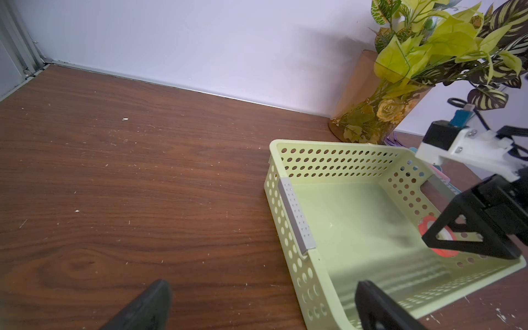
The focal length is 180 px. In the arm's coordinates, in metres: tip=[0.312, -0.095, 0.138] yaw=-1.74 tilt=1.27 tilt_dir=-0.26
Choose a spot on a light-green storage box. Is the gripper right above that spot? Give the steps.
Light-green storage box: at (358, 197)
Where the gripper would land: (230, 328)
Gap right in the picture ~ 0.219 m
Gap up in the picture ~ 0.194 m
Picture right, in the arm's axes = (cos(yaw), sin(yaw)) = (cos(-1.74), sin(-1.74)) = (-0.168, -0.986)
Picture up, in the arm's axes = (-sin(yaw), cos(yaw)) = (0.986, -0.168)
Move = gap right * picture right + gap up * picture up = 0.219 * (-0.168, -0.986) + 0.194 * (0.986, -0.168) = (0.154, -0.249) m
Target = tip + move = (0.312, -0.095) + (0.154, -0.249) = (0.466, -0.344) m
Distance to move = sqrt(0.154**2 + (-0.249)**2) = 0.293 m
Lined up (within 0.02 m)? 0.293 >= 0.02, so no
